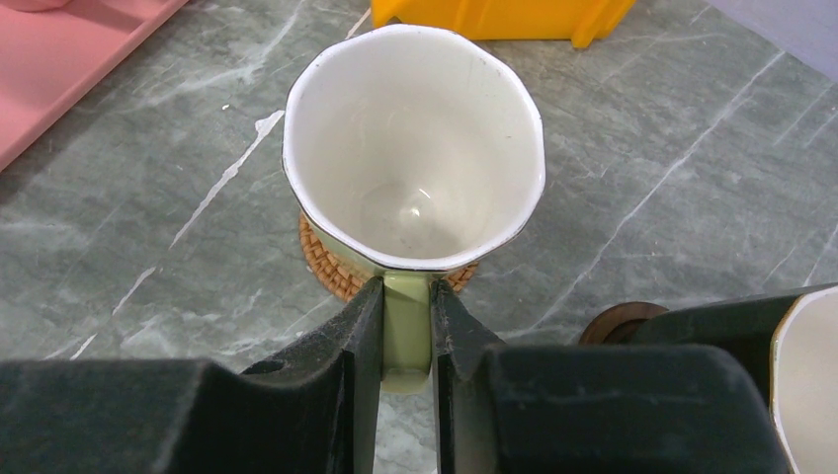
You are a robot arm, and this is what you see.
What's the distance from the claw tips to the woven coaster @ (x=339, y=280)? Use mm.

I estimate 93 mm.

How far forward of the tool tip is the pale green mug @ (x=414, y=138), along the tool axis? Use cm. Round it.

Around 6 cm to go.

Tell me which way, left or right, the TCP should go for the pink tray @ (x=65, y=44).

Hmm, left.

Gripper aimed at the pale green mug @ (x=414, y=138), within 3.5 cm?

yes

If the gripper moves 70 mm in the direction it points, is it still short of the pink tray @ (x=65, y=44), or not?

yes

